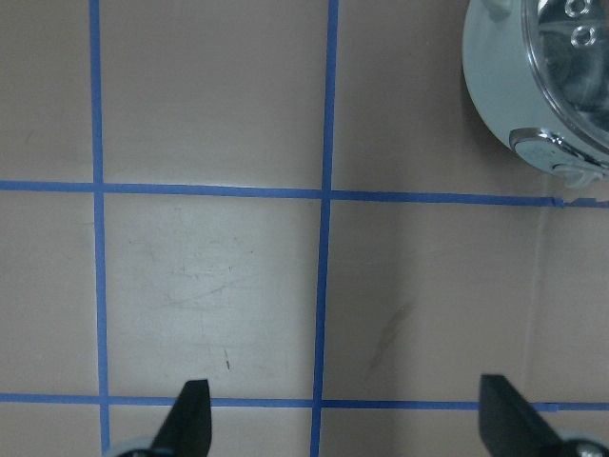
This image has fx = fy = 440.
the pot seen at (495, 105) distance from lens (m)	0.399
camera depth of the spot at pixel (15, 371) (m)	0.490
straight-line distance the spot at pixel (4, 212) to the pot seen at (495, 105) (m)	0.506
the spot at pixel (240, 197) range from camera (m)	0.470
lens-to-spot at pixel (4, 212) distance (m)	0.465
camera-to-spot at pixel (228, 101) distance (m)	0.456
